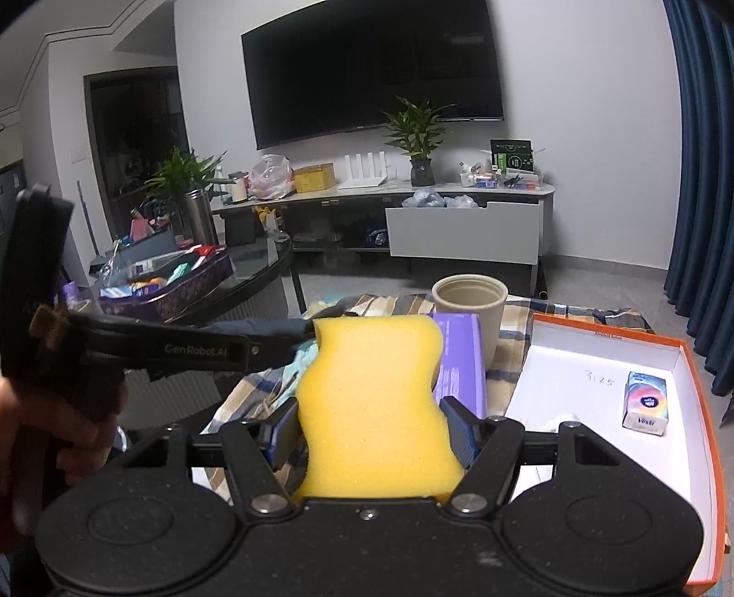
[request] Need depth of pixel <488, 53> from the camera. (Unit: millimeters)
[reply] That's 1101 mm.
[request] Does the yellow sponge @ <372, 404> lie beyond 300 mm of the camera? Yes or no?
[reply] No
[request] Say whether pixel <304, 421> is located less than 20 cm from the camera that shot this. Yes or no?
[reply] Yes
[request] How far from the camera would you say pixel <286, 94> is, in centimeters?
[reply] Estimated at 155.5 cm.
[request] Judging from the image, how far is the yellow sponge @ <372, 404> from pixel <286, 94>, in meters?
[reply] Estimated: 1.994 m.
